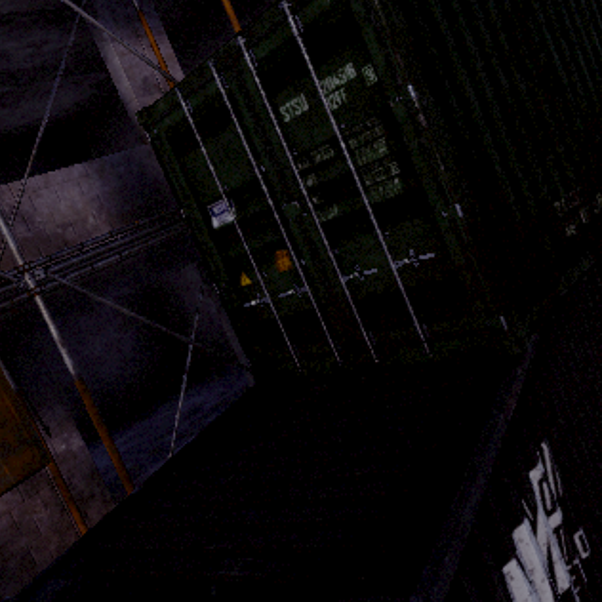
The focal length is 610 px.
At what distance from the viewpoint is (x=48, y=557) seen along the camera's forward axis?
6371 millimetres

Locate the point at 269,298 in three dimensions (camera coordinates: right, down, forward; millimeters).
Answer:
(-289, -29, 5036)

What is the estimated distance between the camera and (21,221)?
685cm

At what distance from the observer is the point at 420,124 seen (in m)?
3.70

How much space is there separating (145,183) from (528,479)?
6498 millimetres

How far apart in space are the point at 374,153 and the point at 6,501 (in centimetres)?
522

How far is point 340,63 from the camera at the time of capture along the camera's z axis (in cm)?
387

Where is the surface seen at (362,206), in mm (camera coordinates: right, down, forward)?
(385, -637, 4184)

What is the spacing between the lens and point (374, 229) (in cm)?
421

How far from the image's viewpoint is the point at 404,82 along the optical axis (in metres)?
3.61

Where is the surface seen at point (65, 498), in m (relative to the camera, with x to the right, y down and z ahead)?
(-2.60, 2.16, 6.40)

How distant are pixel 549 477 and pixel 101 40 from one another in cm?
788

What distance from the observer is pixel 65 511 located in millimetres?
6606

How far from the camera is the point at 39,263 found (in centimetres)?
513

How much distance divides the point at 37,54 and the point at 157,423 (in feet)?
26.9

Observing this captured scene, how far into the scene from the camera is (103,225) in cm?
766
